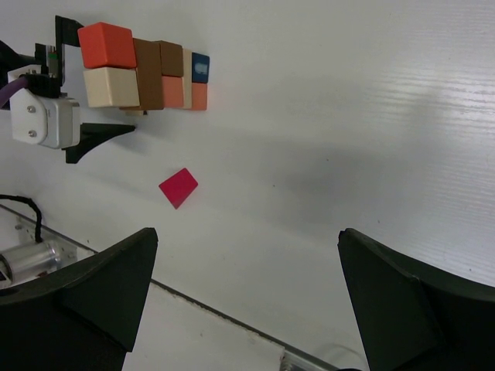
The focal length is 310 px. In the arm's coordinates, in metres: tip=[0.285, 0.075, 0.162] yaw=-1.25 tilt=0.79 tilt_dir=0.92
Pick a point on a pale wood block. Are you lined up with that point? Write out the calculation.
Pale wood block: pixel (110, 86)
Going straight down, the gripper lands at: (337, 174)
Offset right in the image ≈ -0.149 m
Offset up in the image ≈ 0.079 m
Image right, in the arm's axes = (cos(yaw), sin(yaw)) = (cos(-1.25), sin(-1.25)) = (0.315, -0.949)
Image up, in the arm's axes = (-sin(yaw), cos(yaw)) = (0.949, 0.315)
Move = offset right · image right + offset up · image up = -0.149 · (0.315, -0.949) + 0.079 · (0.949, 0.315) = (0.028, 0.166) m
New position = tip + move = (0.285, 0.075) + (0.028, 0.166) = (0.313, 0.241) m
Distance to move = √(0.028² + 0.166²) = 0.168 m
Lined up (within 0.02 m)? 0.168 ≥ 0.02, so no
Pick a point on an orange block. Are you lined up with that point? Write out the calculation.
Orange block: pixel (107, 44)
Going straight down, the gripper lands at: (337, 174)
Offset right in the image ≈ -0.148 m
Offset up in the image ≈ 0.110 m
Image right, in the arm's axes = (cos(yaw), sin(yaw)) = (cos(-1.25), sin(-1.25)) = (0.315, -0.949)
Image up, in the arm's axes = (-sin(yaw), cos(yaw)) = (0.949, 0.315)
Move = offset right · image right + offset up · image up = -0.148 · (0.315, -0.949) + 0.110 · (0.949, 0.315) = (0.058, 0.175) m
New position = tip + move = (0.285, 0.075) + (0.058, 0.175) = (0.343, 0.250) m
Distance to move = √(0.058² + 0.175²) = 0.184 m
Lined up (within 0.02 m)? 0.184 ≥ 0.02, so no
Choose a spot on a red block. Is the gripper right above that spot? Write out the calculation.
Red block: pixel (179, 185)
Going straight down, the gripper lands at: (337, 174)
Offset right in the image ≈ -0.193 m
Offset up in the image ≈ -0.030 m
Image right, in the arm's axes = (cos(yaw), sin(yaw)) = (cos(-1.25), sin(-1.25)) = (0.315, -0.949)
Image up, in the arm's axes = (-sin(yaw), cos(yaw)) = (0.949, 0.315)
Move = offset right · image right + offset up · image up = -0.193 · (0.315, -0.949) + (-0.030) · (0.949, 0.315) = (-0.089, 0.174) m
New position = tip + move = (0.285, 0.075) + (-0.089, 0.174) = (0.196, 0.249) m
Distance to move = √((-0.089)² + 0.174²) = 0.195 m
Lined up (within 0.02 m)? 0.195 ≥ 0.02, so no
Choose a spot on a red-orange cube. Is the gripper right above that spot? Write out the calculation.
Red-orange cube: pixel (199, 89)
Going straight down, the gripper lands at: (337, 174)
Offset right in the image ≈ -0.154 m
Offset up in the image ≈ 0.086 m
Image right, in the arm's axes = (cos(yaw), sin(yaw)) = (cos(-1.25), sin(-1.25)) = (0.315, -0.949)
Image up, in the arm's axes = (-sin(yaw), cos(yaw)) = (0.949, 0.315)
Move = offset right · image right + offset up · image up = -0.154 · (0.315, -0.949) + 0.086 · (0.949, 0.315) = (0.033, 0.173) m
New position = tip + move = (0.285, 0.075) + (0.033, 0.173) = (0.318, 0.248) m
Distance to move = √(0.033² + 0.173²) = 0.176 m
Lined up (within 0.02 m)? 0.176 ≥ 0.02, so no
